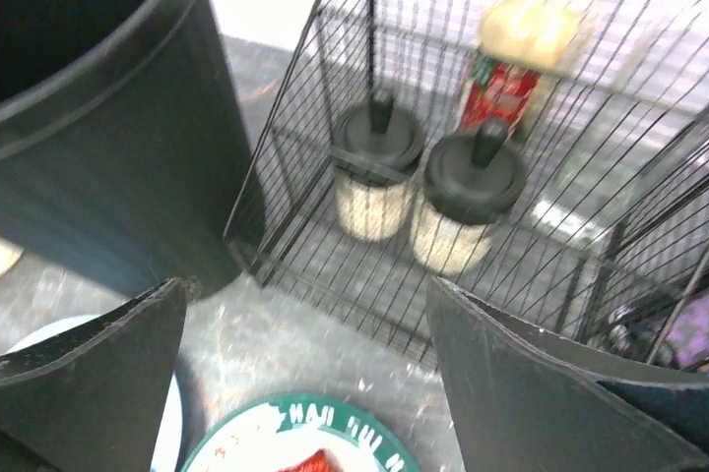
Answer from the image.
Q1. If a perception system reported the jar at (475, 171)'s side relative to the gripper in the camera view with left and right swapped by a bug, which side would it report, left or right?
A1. Left

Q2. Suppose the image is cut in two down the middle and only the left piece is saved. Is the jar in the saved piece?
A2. No

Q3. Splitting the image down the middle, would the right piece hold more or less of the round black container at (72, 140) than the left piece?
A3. Less

